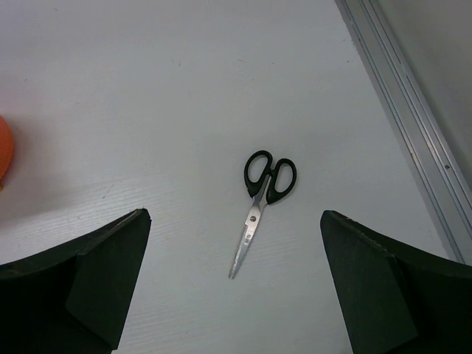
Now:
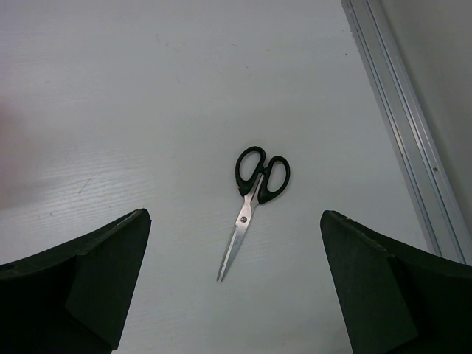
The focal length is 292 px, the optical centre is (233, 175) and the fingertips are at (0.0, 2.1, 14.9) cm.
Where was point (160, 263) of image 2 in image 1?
[175, 261]
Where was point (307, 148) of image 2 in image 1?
[313, 150]
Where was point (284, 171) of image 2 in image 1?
[291, 172]
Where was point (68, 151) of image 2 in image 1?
[93, 161]
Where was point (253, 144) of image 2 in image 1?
[260, 149]
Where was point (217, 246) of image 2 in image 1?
[229, 245]
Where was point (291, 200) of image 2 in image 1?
[299, 200]
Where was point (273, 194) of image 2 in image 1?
[281, 194]
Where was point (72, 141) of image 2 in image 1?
[97, 153]
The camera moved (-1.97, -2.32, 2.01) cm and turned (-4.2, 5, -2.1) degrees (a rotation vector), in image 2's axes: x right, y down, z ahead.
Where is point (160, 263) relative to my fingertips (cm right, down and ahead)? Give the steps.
Match in image 1: (175, 261)
Lens distortion: small
With the camera's turn undone = (175, 261) rotated by (4.2, -5, 2.1) degrees = (147, 237)
Parallax in y = 237 - 263 = -26 px
Pixels from centre = 237 - 175 = 62 px
Depth = (focal length · move down - pixels from centre · move ahead) / parallax = (292 · (-2.32) - 62 · 2.01) / (-26) = (-677.44 - 124.62) / (-26) = -802.06 / (-26) = 30.8 cm
Right of the camera = (x - centre x) · depth / focal length = (160 - 233) · 30.8 / 292 = -7.7 cm
Down from the camera = (y - centre y) · depth / focal length = (263 - 175) · 30.8 / 292 = 9.3 cm
Offset = (right, down, depth) - fingertips = (-7.7, 9.3, 30.8) - (0.0, 2.1, 14.9) = (-7.7, 7.2, 15.9) cm
Would closing now pinch that exact spot? no
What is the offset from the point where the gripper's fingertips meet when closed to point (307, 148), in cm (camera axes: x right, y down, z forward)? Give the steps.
Match in image 1: (313, 150)
Lens distortion: small
With the camera's turn undone = (313, 150) rotated by (4.2, -5, 2.1) degrees = (288, 131)
Parallax in x = 288 - 307 = -19 px
Pixels from centre = 288 - 233 = 55 px
Depth = (focal length · move right - pixels from centre · move ahead) / parallax = (292 · (-1.97) - 55 · 2.01) / (-19) = (-575.24 - 110.55) / (-19) = -685.79 / (-19) = 36.1 cm
Right of the camera ≈ 9.3 cm
Down from the camera ≈ -3.4 cm
Offset = (right, down, depth) - fingertips = (9.3, -3.4, 36.1) - (0.0, 2.1, 14.9) = (9.3, -5.5, 21.2) cm
Would closing now pinch that exact spot? no
